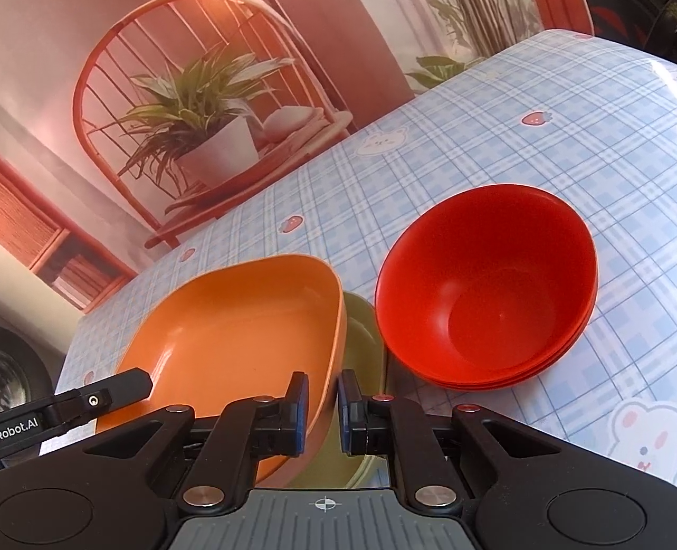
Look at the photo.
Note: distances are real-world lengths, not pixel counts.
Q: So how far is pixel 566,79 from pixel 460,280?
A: Close to 29.1 centimeters.
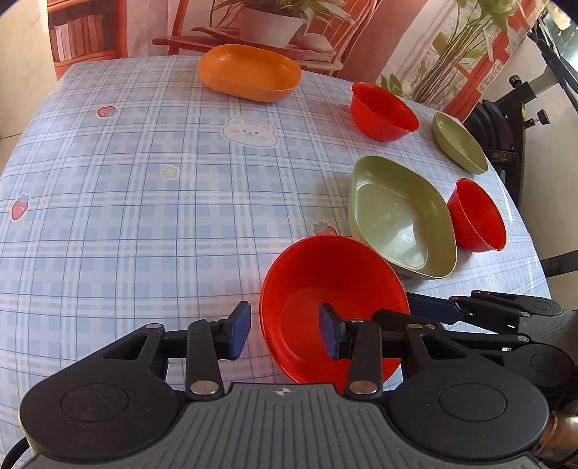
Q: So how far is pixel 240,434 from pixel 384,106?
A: Close to 43.4 centimeters.
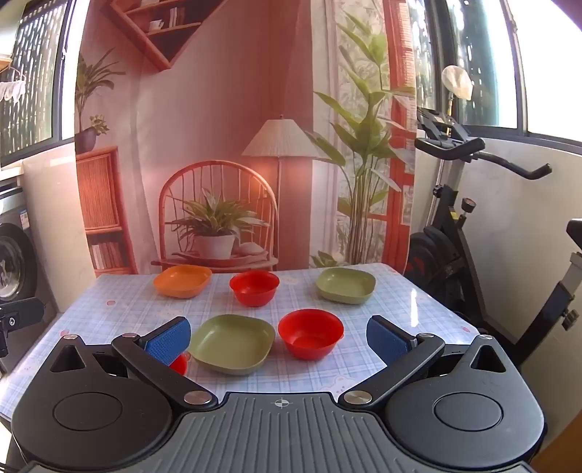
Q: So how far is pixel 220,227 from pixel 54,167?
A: Close to 111.3 centimeters.
